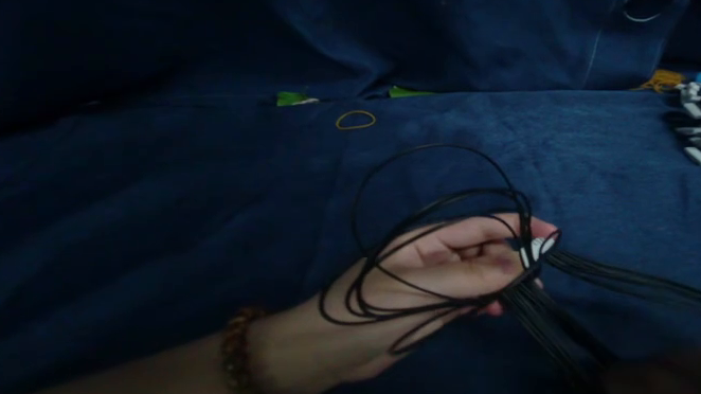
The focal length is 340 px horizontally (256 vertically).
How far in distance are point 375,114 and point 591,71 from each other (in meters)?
0.26

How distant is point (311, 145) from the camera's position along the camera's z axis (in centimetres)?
36.9

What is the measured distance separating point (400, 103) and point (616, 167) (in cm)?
25.5

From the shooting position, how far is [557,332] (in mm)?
147

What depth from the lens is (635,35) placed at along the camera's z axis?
261 mm

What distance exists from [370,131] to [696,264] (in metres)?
0.32

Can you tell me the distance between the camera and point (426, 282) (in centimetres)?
14.9

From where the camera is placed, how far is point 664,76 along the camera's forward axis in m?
0.33

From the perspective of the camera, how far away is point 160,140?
431 millimetres

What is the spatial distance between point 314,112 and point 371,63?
10.5 centimetres

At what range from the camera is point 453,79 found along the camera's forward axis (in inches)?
14.50

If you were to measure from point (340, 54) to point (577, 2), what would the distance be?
0.27 metres

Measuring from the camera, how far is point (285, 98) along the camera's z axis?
439mm

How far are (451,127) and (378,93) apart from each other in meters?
0.12

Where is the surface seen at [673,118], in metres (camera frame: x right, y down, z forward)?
(0.347, -0.108, 0.273)

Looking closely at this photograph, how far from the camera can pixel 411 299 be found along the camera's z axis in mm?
147

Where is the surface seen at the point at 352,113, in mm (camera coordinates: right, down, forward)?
(0, -128, 394)

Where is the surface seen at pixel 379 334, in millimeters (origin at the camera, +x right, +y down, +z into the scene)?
(14, 74, 157)
